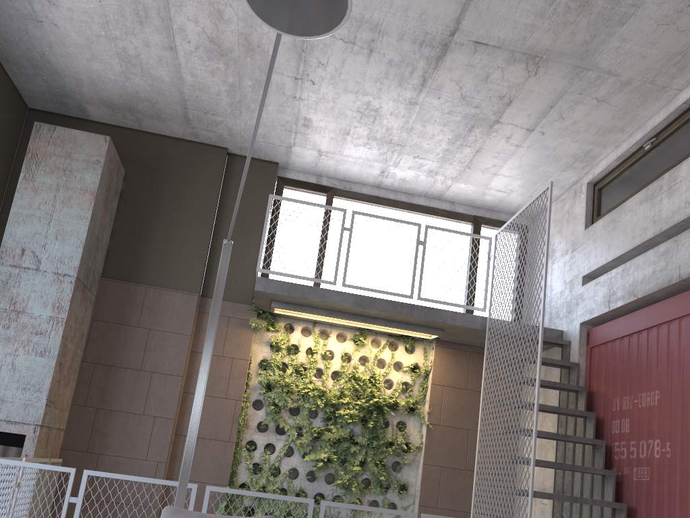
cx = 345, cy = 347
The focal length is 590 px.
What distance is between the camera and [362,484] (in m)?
7.28

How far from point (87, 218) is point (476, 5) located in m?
4.35

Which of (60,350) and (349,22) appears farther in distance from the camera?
(60,350)

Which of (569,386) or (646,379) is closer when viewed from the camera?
(646,379)

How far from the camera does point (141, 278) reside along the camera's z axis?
7105mm

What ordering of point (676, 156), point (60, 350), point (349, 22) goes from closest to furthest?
1. point (349, 22)
2. point (676, 156)
3. point (60, 350)

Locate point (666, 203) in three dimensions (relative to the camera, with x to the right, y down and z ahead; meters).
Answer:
(2.98, -1.34, 5.48)

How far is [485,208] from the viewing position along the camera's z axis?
27.2 feet

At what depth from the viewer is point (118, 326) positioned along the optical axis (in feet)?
22.8

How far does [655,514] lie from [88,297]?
616cm

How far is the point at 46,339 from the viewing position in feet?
19.8

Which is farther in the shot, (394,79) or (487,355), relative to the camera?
(487,355)

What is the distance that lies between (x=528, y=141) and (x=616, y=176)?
1.05m

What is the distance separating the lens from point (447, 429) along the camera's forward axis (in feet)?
24.3

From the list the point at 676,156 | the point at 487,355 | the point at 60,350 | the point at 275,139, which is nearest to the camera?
the point at 676,156

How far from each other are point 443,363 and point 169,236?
12.4 ft

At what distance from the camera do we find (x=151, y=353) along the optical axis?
22.8 feet

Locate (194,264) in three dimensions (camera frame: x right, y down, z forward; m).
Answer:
(-1.85, -1.03, 7.24)

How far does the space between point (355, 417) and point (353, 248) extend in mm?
2267

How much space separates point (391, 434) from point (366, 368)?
0.89 m

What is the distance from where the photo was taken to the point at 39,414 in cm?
588

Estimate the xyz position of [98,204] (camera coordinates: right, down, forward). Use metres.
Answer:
(-2.72, -1.58, 6.50)

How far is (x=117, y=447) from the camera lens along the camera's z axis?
22.0 ft
